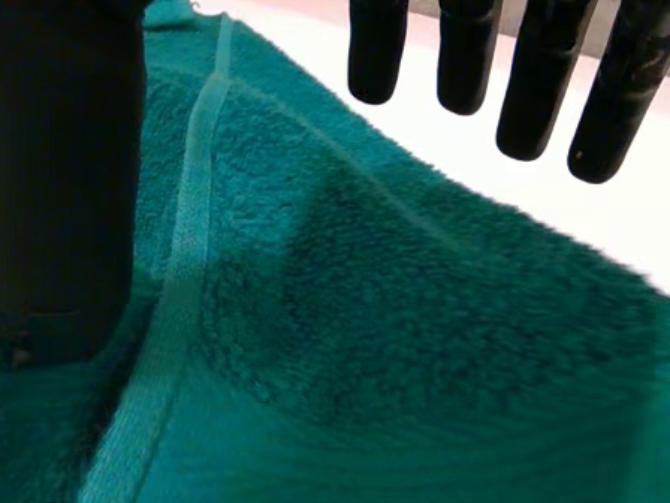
Query: Is the point at (250,9) out past 70 cm from the camera? (yes/no)
Result: no
Query: Find the distance between the point at (307,12) and the camera.
Result: about 56.9 cm
Query: What's the depth to the point at (663,192)?
Result: about 28.6 cm
